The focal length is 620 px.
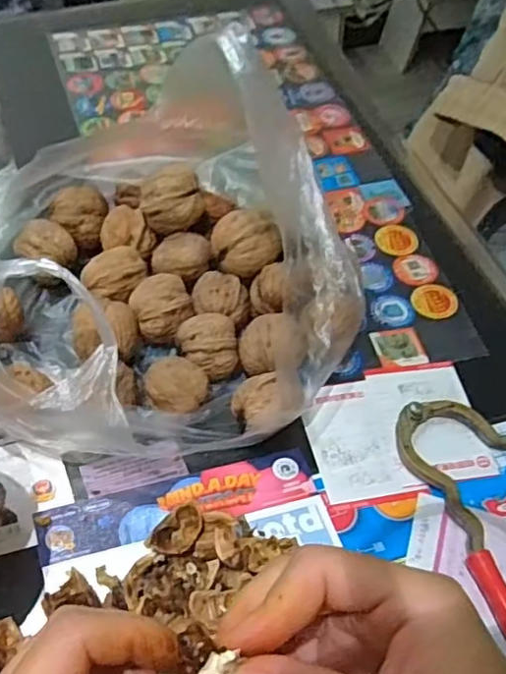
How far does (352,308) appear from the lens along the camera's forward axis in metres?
0.384

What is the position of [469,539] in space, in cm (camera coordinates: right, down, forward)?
(11.5, 10.9, 32.0)

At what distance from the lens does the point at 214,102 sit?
1.313 feet

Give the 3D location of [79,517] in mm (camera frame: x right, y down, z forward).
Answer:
(-93, 97, 311)

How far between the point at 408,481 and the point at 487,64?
21.31 inches

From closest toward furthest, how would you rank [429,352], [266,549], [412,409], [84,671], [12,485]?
[84,671]
[266,549]
[12,485]
[412,409]
[429,352]

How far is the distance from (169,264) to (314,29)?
0.427m

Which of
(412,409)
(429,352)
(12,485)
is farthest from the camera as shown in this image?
(429,352)

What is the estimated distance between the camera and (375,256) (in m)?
0.472

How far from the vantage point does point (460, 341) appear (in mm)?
423

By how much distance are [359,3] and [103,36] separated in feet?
5.936

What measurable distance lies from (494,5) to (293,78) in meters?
0.264

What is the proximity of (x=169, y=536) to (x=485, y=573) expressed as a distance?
6.37 inches

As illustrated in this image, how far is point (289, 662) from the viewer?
151 mm

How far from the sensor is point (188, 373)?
34.2cm

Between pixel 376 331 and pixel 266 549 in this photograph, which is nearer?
pixel 266 549

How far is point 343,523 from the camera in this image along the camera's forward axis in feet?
1.063

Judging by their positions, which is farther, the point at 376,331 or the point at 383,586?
the point at 376,331

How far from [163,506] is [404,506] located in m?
0.133

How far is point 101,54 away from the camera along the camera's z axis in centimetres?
61.9

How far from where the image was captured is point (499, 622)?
0.947 ft

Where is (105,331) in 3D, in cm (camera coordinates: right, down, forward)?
(-7.1, 0.1, 30.0)

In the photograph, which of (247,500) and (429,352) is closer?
(247,500)
